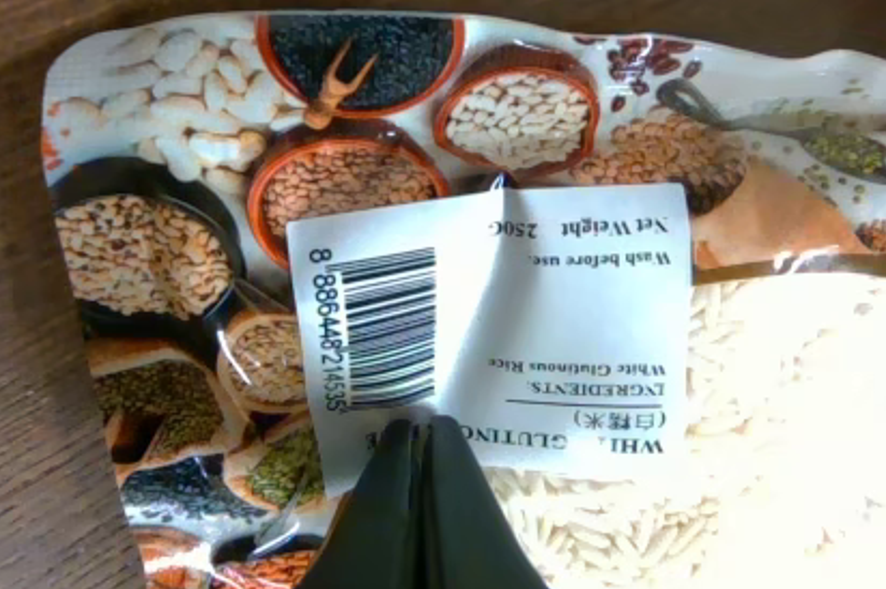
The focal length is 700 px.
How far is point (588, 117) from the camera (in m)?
0.089
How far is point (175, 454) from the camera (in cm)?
8.6
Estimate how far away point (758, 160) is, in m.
0.089
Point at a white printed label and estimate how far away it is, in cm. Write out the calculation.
Position in the image: (495, 302)
Edge pixels: (303, 348), (686, 325)
Size in pixels = sqrt((686 - 303)^2 + (348 - 325)^2) = 384 px
Actual size ≈ 4.8 cm
Depth = focal length * actual size / size in pixels = 700 * 4.8 / 384 = 8.8 cm
